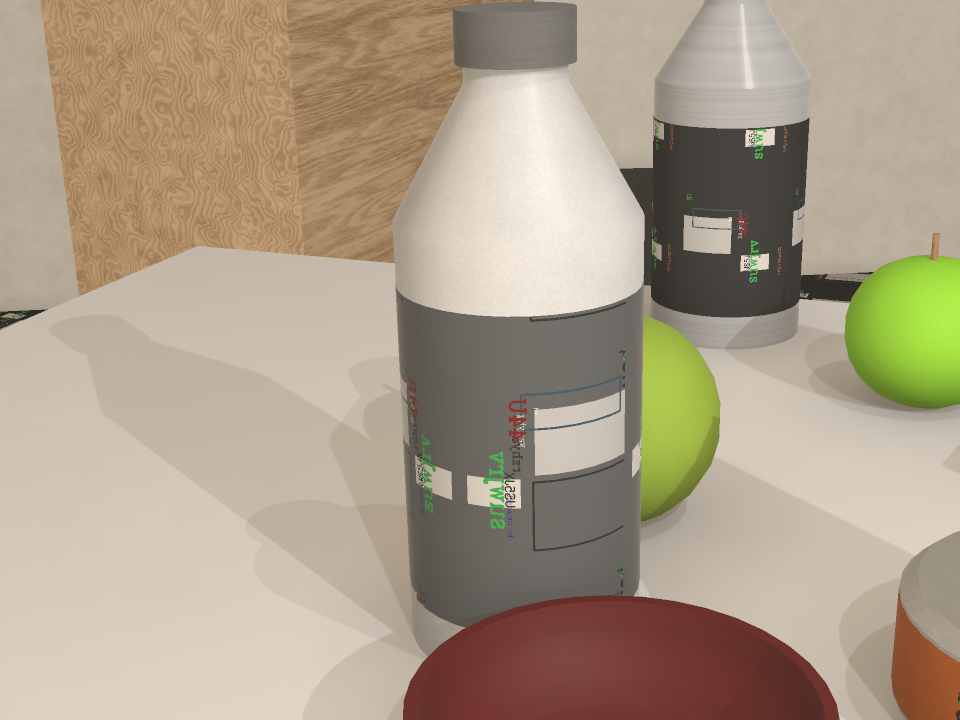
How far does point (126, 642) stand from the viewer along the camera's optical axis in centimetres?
37.6

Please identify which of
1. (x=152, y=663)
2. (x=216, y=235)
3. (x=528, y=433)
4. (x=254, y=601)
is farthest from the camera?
(x=216, y=235)

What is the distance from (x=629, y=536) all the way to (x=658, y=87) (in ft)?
0.940

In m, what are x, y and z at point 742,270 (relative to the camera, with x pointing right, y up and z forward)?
(0.114, 0.039, 0.584)

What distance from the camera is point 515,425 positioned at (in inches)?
12.84

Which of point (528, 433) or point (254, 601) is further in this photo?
point (254, 601)

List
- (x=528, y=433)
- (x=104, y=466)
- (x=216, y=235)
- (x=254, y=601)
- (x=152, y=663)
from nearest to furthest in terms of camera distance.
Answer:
1. (x=528, y=433)
2. (x=152, y=663)
3. (x=254, y=601)
4. (x=104, y=466)
5. (x=216, y=235)

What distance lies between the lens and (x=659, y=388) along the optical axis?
0.403m

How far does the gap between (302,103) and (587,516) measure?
3.957 feet

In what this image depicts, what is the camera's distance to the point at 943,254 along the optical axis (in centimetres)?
389.5

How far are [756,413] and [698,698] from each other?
0.215 m

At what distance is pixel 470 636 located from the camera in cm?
32.4

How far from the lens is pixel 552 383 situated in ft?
1.060

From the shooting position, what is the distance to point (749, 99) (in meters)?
0.559

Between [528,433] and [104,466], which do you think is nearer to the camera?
[528,433]

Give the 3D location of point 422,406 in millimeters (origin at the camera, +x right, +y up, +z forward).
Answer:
(-14, -12, 338)

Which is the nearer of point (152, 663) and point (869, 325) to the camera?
point (152, 663)

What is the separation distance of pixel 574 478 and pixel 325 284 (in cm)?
39.9

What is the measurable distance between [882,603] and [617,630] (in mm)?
94

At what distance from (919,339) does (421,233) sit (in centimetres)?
24.7

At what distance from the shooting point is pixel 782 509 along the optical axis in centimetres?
44.4

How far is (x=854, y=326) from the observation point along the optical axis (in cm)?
51.6

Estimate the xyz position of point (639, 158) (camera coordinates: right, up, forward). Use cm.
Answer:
(44.4, 56.1, 373.9)
